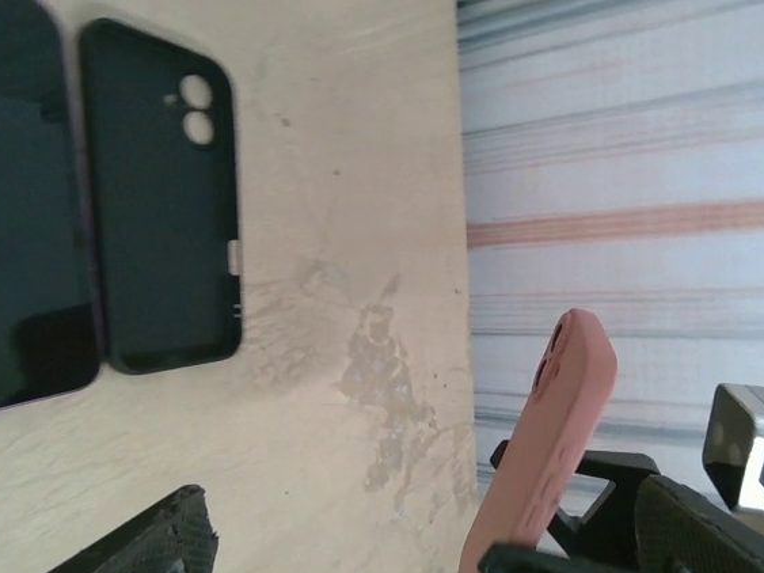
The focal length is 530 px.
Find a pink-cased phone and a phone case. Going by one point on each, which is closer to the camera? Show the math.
Pink-cased phone: pixel (574, 379), depth ~ 18.2 cm
Phone case: pixel (164, 197), depth ~ 24.7 cm
Comparison: 18.2 < 24.7
Closer to the camera: pink-cased phone
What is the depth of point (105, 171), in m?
0.221
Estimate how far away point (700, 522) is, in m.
0.073
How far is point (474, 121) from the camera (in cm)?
61.7
